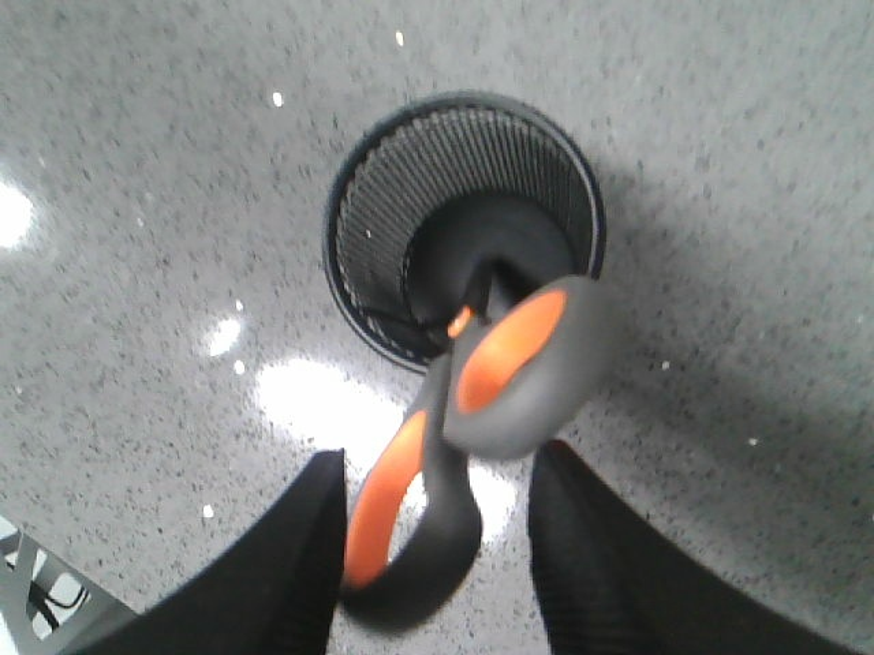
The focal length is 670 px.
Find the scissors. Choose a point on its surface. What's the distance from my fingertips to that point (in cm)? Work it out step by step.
Where the fingertips would meet: pixel (446, 494), depth ≈ 11.7 cm
Scissors: pixel (523, 362), depth ≈ 10.0 cm
Ahead = object depth - fingertip depth = 10.0 - 11.7 = -1.7 cm
Right of the fingertips ≈ 1.2 cm
Down from the fingertips ≈ -2.4 cm
Total distance = √(ahead² + right² + down²) = √((-1.7)² + 1.2² + (-2.4)²) = 3.2 cm
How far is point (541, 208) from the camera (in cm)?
29.4
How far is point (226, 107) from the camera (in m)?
0.331
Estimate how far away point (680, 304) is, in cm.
28.6
